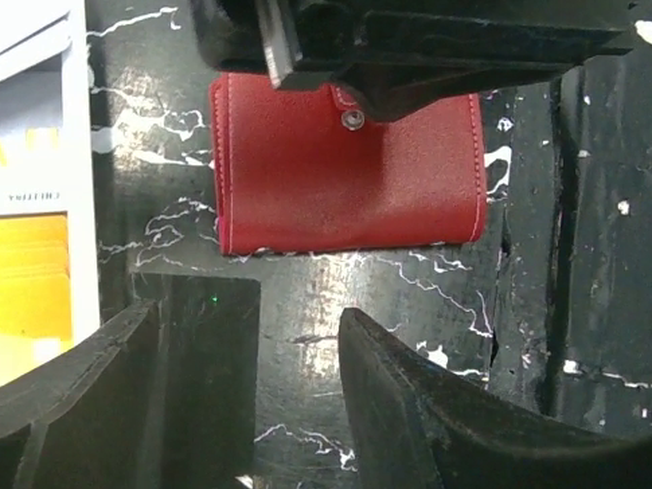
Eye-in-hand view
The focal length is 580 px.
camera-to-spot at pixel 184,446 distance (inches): 8.5
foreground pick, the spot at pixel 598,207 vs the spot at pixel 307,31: spot at pixel 307,31
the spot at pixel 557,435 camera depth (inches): 2.8
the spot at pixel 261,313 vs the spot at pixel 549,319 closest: spot at pixel 261,313
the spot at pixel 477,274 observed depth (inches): 10.1
